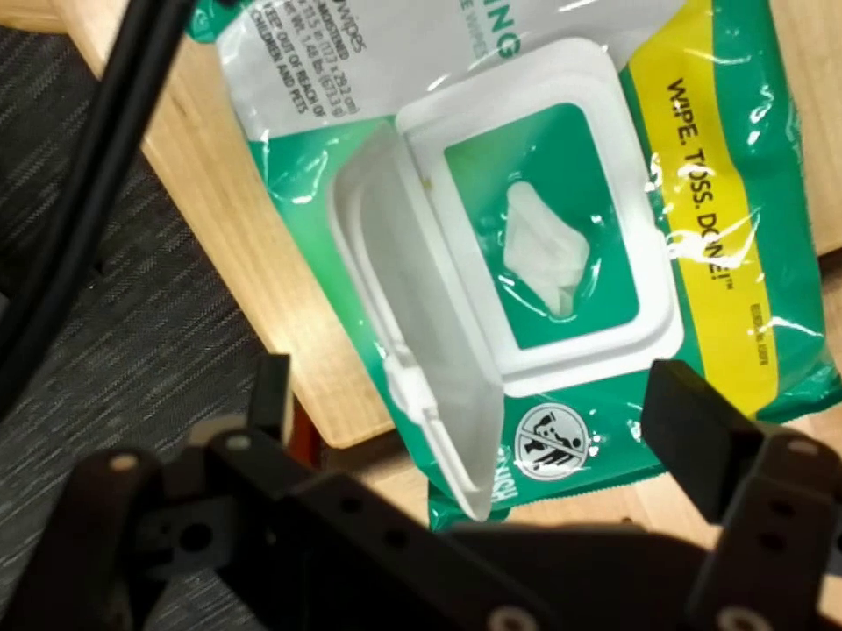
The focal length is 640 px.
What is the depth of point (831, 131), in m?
0.23
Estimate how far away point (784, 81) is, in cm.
18.2
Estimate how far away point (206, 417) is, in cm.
145.4
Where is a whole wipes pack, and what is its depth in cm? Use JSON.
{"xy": [526, 154], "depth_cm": 19.2}
